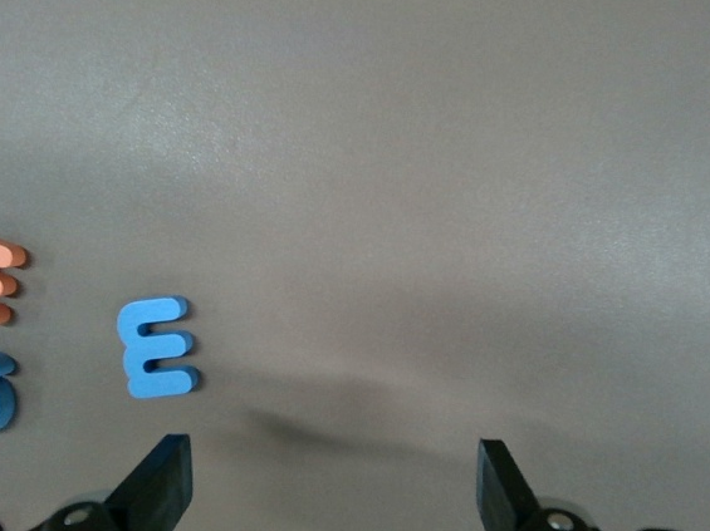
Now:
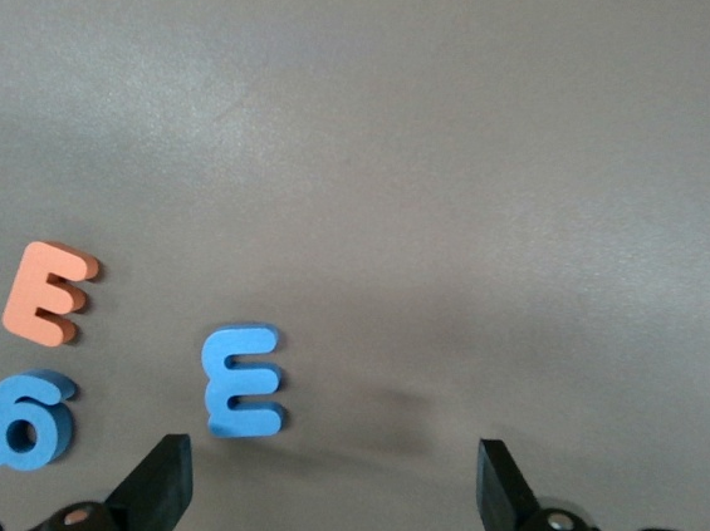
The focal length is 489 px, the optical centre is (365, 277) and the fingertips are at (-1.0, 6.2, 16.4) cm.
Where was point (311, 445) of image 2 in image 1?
[225, 403]
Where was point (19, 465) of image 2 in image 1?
out of view
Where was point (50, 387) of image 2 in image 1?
out of view
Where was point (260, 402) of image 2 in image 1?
[173, 365]
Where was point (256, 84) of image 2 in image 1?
[148, 83]
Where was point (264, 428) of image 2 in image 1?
[177, 388]
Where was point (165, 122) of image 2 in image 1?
[72, 123]
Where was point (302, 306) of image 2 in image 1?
[206, 278]
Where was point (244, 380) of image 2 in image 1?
[155, 346]
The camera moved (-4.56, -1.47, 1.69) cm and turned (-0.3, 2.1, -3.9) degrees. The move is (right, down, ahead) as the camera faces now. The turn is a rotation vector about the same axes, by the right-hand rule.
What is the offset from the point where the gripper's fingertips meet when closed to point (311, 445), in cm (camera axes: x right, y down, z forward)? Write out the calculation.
Same point in image 1: (225, 403)
Lens distortion: small
Corrected for the turn = (225, 403) rotated by (0.3, -2.1, 3.9) degrees = (197, 391)
Disparity in x = 197 − 311 = -114 px
Pixels from centre = 197 − 365 = -168 px
Depth = (focal length × move right − pixels from centre × move ahead) / disparity = (489 × (-4.56) − (-168) × 1.69) / (-114) = (-2229.84 − (-283.92)) / (-114) = -1945.92 / (-114) = 17.1 cm
Right of the camera = (x − centre x) × depth / focal length = (311 − 365) × 17.1 / 489 = -1.9 cm
Down from the camera = (y − centre y) × depth / focal length = (445 − 277) × 17.1 / 489 = 5.9 cm
From the fingertips = (right, down, depth) − fingertips = (-1.9, 5.9, 17.1) − (-1.0, 6.2, 16.4) = (-0.9, -0.3, 0.7) cm
Between the fingers? maybe
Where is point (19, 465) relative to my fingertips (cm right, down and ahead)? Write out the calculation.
Same point in image 1: out of view, so can't triangulate
Depth by eye ≈ 16.1 cm
Right of the camera ≈ -11.6 cm
Down from the camera ≈ 6.3 cm
From the fingertips = (right, down, depth) − fingertips = (-11.6, 6.3, 16.1) − (-1.0, 6.2, 16.4) = (-10.6, 0.1, -0.3) cm
Between the fingers? no
